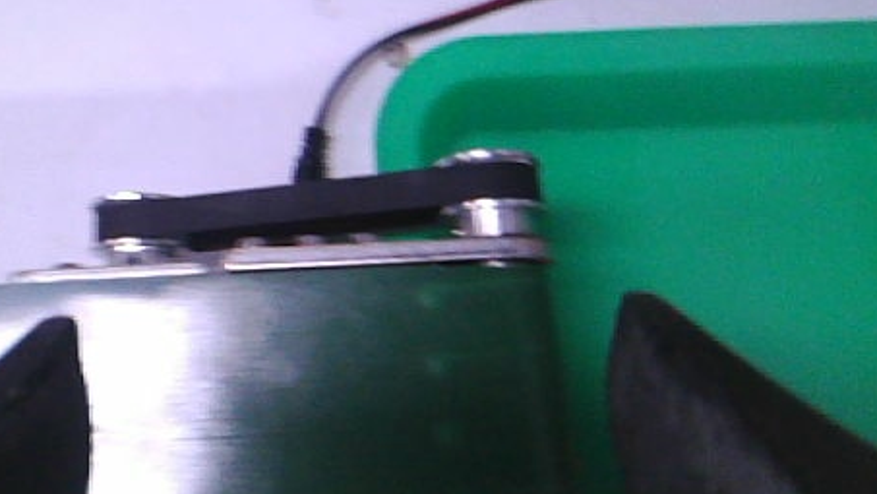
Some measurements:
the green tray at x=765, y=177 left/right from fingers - 131 mm to the right.
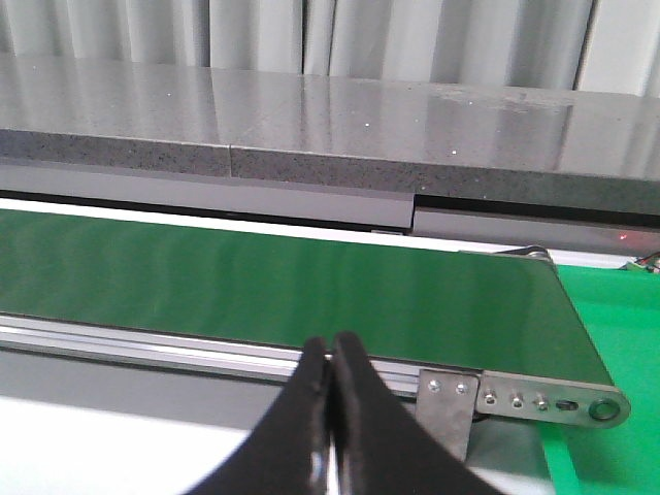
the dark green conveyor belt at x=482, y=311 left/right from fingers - 102 mm to the right.
